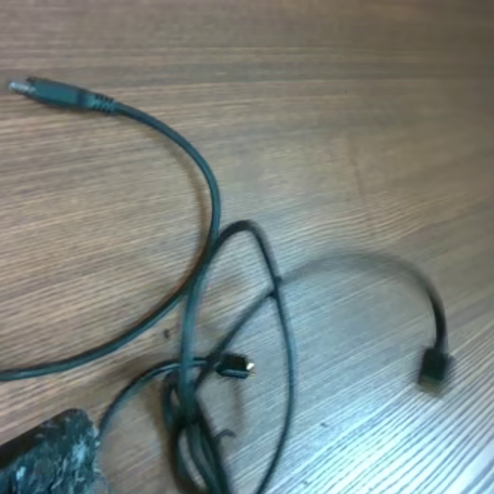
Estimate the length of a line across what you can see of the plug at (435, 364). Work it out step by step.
Physical span ≈ 3.8 cm
Endpoints: (429, 390), (439, 350)
Span in pixels = √((439 − 429)² + (390 − 350)²) = 41 px
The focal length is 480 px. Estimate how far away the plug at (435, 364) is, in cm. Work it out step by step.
Depth = focal length × physical span ÷ span in pixels = 480 × 3.8 ÷ 41 = 44.5 cm
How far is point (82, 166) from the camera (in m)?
0.267
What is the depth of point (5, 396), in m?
0.232
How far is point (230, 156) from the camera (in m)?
0.328
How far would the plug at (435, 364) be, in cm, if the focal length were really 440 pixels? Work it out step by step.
Depth = focal length × physical span ÷ span in pixels = 440 × 3.8 ÷ 41 = 40.8 cm
